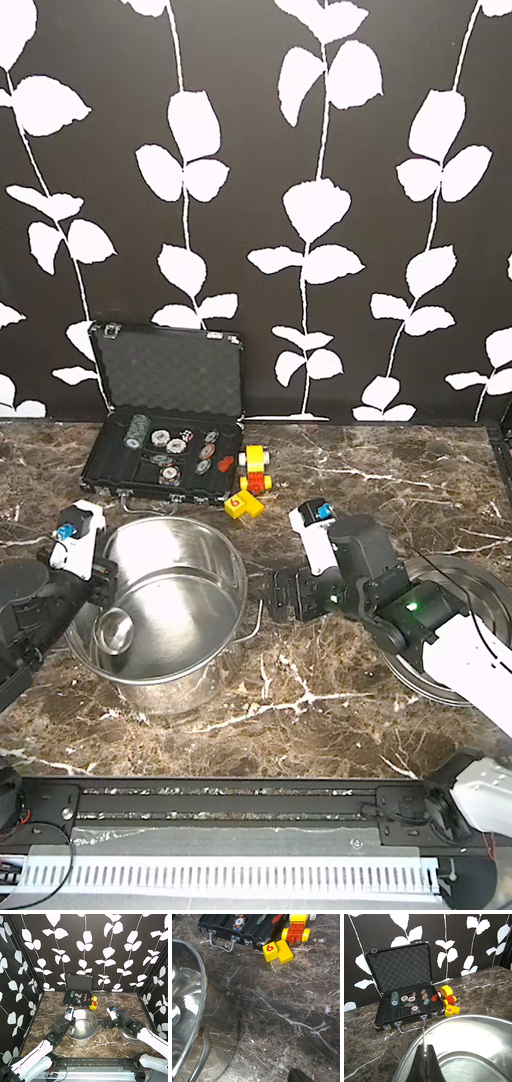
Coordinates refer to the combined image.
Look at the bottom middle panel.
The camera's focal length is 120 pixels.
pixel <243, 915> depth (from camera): 0.395 metres
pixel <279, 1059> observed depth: 0.250 metres
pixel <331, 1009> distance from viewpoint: 0.276 metres
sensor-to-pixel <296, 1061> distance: 0.246 metres
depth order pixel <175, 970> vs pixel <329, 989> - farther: Pixel <329, 989>
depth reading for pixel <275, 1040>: 0.265 metres
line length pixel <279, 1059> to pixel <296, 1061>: 0.029 metres
